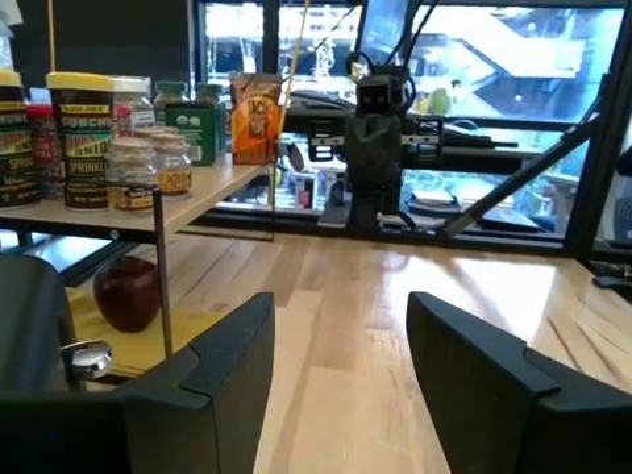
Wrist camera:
**Question:** What is the Euclidean distance from the gripper fingertips to the small dark red apple?
**Answer:** 36.0 cm

